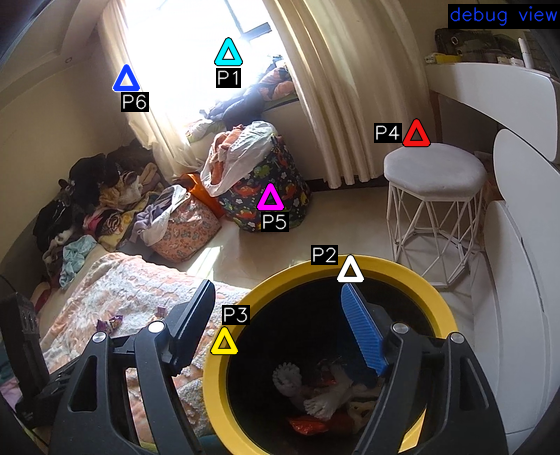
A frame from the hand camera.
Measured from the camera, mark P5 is 1102 millimeters away.
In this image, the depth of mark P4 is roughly 822 millimeters.
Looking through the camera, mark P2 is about 252 millimeters away.
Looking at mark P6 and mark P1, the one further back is mark P1.
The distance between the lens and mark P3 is 227 millimeters.
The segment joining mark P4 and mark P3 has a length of 1134 millimeters.
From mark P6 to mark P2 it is 2136 millimeters.
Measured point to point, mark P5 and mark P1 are 1535 millimeters apart.
